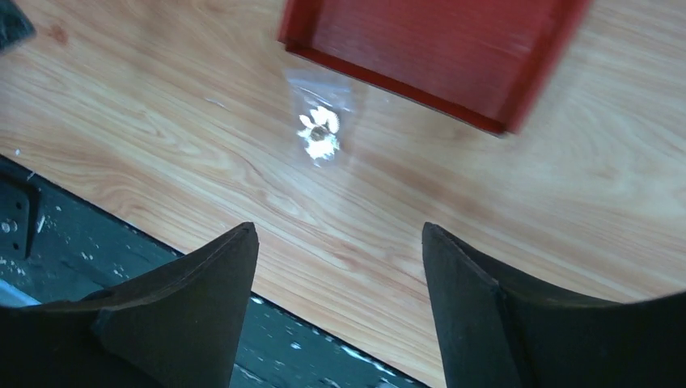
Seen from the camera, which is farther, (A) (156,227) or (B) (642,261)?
(A) (156,227)

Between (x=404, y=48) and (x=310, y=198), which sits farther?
(x=310, y=198)

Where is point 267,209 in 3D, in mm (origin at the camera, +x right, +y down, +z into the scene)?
(-49, 12, 234)

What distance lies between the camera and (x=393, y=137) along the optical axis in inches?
7.87

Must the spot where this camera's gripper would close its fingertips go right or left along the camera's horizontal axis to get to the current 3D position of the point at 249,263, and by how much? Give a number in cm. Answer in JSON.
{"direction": "left", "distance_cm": 3.0}

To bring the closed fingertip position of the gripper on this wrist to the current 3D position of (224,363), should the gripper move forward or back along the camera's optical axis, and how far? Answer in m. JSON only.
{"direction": "back", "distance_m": 0.040}

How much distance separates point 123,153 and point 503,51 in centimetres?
25.9

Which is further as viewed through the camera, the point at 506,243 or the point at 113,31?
the point at 113,31

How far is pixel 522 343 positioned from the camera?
0.217ft

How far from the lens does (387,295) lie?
0.226 metres

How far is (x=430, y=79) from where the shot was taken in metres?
0.186

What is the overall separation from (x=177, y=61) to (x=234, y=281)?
17.1 centimetres

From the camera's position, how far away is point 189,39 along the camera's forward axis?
0.218 m

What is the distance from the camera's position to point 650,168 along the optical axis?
170mm

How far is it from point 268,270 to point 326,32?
0.159 meters

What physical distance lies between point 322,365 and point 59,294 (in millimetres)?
244

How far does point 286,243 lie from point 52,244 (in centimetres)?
21.9

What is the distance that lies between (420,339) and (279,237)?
0.379 ft

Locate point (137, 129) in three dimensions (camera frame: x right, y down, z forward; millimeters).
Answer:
(-144, -44, 246)

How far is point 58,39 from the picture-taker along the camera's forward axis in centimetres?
24.5

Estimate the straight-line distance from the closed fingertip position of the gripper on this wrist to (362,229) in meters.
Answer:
0.073

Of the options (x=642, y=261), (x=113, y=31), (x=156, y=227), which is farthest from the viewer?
(x=156, y=227)

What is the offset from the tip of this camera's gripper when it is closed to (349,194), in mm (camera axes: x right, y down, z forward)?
(12, -17, 66)

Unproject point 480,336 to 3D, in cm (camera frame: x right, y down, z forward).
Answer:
(3.5, 3.6, 8.7)

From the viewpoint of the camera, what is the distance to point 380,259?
221 millimetres

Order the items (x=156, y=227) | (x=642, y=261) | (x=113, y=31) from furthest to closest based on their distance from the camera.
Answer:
(x=156, y=227) → (x=113, y=31) → (x=642, y=261)

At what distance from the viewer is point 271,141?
0.221 metres
